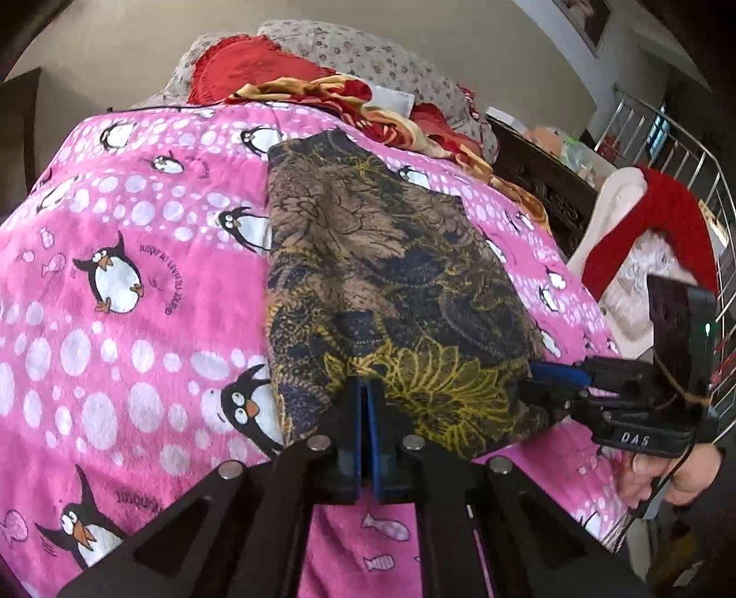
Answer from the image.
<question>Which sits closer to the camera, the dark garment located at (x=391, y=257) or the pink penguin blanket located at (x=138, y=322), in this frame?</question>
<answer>Going with the pink penguin blanket.</answer>
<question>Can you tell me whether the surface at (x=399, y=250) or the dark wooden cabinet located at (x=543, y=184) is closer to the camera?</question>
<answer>Pretty sure it's the surface at (x=399, y=250).</answer>
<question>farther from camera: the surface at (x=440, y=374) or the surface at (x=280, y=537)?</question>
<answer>The more distant is the surface at (x=440, y=374).</answer>
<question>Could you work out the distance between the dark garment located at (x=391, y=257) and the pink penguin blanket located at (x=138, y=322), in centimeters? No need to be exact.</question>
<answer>That's roughly 16 centimetres.</answer>
